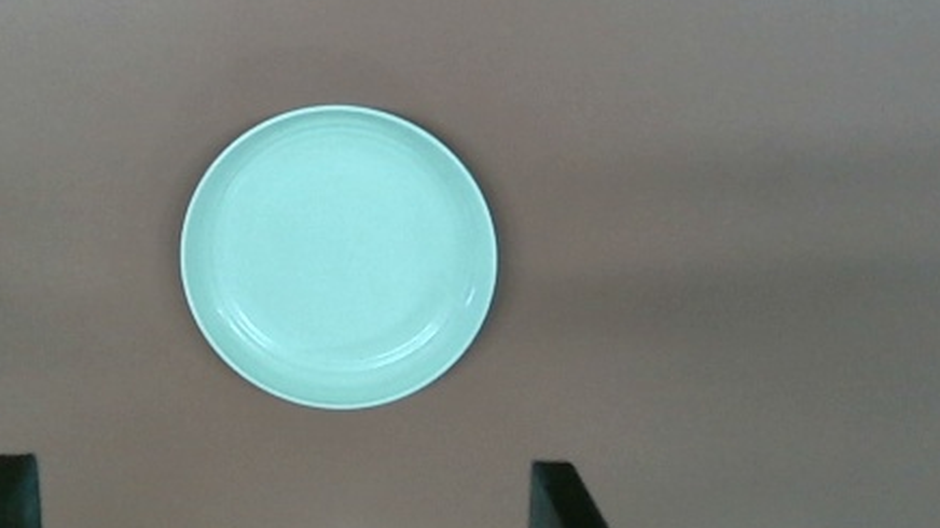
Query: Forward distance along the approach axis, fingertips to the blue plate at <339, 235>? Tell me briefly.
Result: That'd be 0.375 m.
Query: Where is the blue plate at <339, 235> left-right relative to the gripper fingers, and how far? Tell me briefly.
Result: Maybe 0.009 m right.
